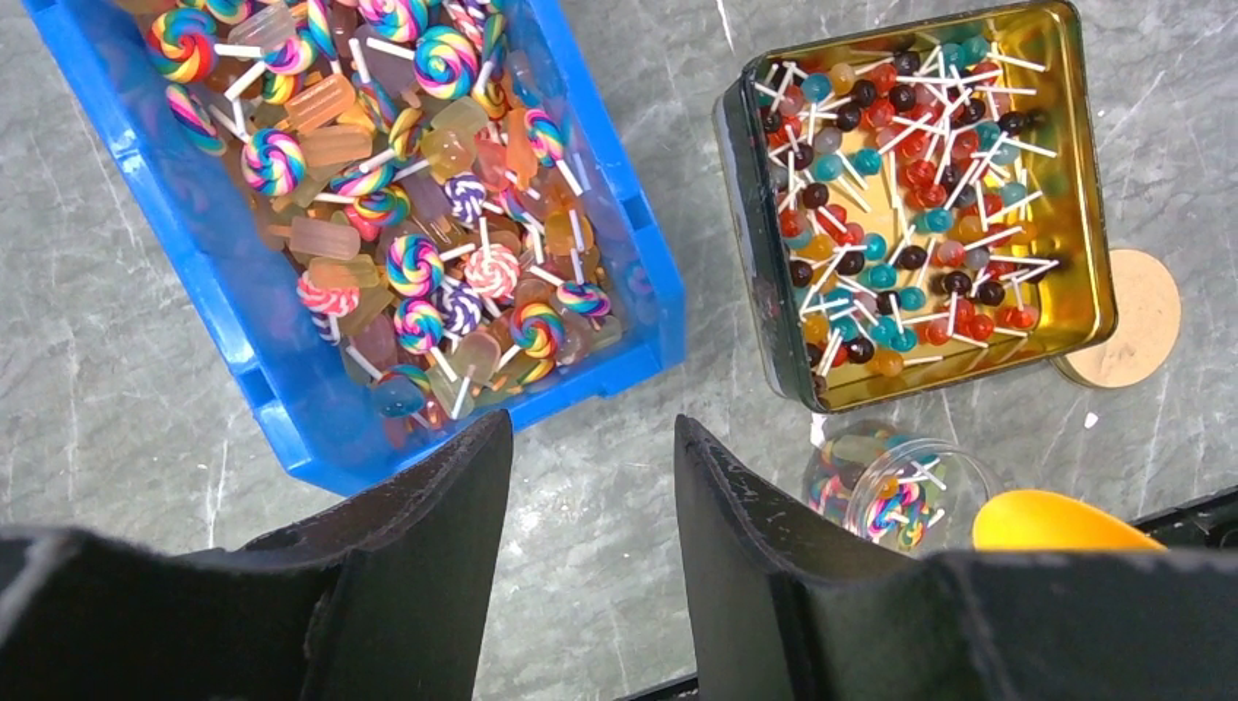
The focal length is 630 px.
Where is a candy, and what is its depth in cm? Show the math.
Location: (424, 278)
Edges: (414, 234), (414, 297)
Span in pixels = 297 - 234 = 63 px
Actual span ~ 2.8 cm
Distance = focal length * actual span / span in pixels = 630 * 2.8 / 63 = 28.0 cm
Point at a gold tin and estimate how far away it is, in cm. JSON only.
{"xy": [1083, 219], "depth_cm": 32.4}
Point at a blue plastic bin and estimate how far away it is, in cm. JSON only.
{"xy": [183, 219], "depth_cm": 20.1}
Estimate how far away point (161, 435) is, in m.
0.310
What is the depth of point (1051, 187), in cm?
33.8
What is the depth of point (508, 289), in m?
0.296
